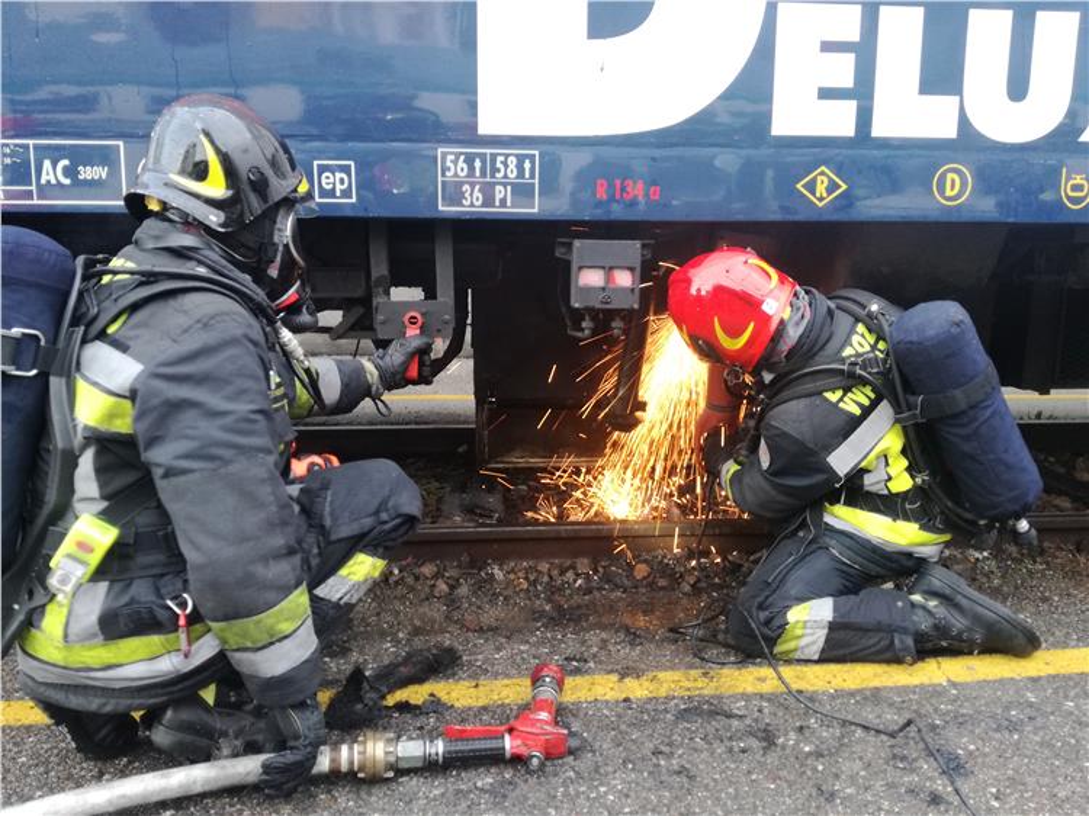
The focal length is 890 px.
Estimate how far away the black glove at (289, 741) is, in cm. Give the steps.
Edges: (300, 703), (287, 795)
True size ≈ 23.1 cm
Size in the image = sqrt((300 - 287)^2 + (795 - 703)^2) = 93 px
Depth = focal length * true size / size in the image = 890 * 23.1 / 93 = 221.1 cm
